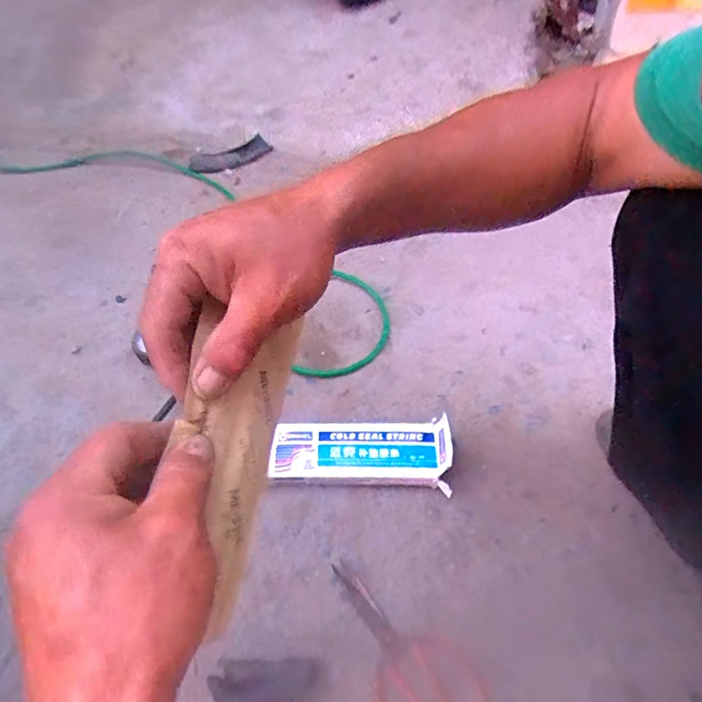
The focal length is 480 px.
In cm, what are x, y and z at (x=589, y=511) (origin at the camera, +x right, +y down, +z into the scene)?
(28.9, 19.5, 58.2)

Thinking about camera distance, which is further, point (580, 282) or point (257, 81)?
point (257, 81)

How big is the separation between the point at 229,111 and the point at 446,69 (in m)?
0.491

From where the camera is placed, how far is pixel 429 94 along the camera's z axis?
40.94 inches

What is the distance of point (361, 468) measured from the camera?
0.597m

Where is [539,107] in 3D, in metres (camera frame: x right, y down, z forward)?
(0.127, -0.164, 0.333)

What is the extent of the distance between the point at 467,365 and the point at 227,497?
1.717 ft

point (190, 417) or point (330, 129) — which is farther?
point (330, 129)

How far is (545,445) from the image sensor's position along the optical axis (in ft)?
2.076

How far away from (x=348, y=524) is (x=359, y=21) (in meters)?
1.116

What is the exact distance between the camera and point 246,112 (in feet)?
3.573

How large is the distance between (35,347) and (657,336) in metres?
0.866

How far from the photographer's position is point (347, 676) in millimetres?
489

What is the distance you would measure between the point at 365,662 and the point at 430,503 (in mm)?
192

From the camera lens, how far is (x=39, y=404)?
70.7cm

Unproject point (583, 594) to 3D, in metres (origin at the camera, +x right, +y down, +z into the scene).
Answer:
(0.259, 0.272, 0.533)

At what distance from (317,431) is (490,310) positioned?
13.73 inches

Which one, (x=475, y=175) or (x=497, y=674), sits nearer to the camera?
(x=475, y=175)

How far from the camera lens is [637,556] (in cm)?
55.3

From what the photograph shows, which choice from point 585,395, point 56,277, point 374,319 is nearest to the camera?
point 585,395

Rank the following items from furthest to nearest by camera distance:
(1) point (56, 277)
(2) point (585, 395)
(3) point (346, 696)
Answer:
1. (1) point (56, 277)
2. (2) point (585, 395)
3. (3) point (346, 696)

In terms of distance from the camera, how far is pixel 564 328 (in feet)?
2.452

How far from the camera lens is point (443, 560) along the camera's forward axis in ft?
1.830
